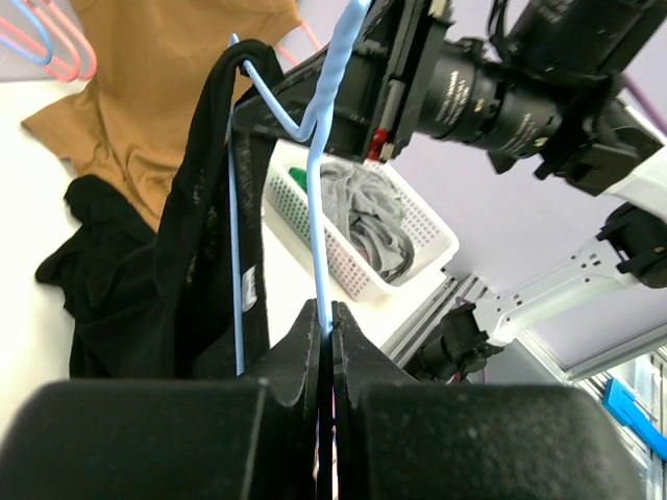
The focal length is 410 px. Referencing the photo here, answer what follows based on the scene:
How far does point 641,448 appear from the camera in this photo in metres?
0.826

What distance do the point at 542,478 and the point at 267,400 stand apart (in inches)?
0.89

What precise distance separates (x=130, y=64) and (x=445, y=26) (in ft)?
1.857

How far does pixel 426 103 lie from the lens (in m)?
0.236

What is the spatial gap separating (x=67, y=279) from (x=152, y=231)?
0.124m

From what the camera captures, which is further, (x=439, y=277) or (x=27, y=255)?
(x=439, y=277)

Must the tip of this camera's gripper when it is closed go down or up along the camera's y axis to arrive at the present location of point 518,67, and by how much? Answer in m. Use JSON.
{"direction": "up", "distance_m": 0.132}

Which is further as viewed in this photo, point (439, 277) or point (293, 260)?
point (439, 277)

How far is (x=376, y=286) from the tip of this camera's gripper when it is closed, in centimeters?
47.0

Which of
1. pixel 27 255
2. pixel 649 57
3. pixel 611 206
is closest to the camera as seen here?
pixel 27 255

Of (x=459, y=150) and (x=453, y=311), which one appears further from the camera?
(x=459, y=150)

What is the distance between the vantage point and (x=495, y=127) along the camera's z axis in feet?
0.828

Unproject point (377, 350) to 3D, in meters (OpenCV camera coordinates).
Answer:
(0.010, 0.022, 0.094)

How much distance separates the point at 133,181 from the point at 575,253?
62.9 centimetres

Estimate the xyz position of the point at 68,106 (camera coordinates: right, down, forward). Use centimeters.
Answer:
(-42.4, -23.4, 63.8)

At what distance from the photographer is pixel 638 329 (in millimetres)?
771

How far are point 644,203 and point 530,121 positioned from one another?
18.6 cm

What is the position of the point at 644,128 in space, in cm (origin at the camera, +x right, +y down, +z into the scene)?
(21.4, -8.7, 27.7)

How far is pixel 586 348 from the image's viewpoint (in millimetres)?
845

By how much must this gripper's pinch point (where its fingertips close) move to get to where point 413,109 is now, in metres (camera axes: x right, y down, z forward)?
(0.046, -0.101, 0.079)

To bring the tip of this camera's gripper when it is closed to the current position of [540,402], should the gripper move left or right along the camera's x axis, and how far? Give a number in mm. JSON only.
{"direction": "right", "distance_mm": 19}

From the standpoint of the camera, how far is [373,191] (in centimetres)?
67.8

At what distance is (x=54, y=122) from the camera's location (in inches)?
23.83

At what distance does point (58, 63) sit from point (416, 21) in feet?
2.365

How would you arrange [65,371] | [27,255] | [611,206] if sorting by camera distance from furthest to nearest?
1. [611,206]
2. [27,255]
3. [65,371]

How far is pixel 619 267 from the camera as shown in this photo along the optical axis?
1.513ft

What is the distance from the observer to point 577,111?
10.24 inches
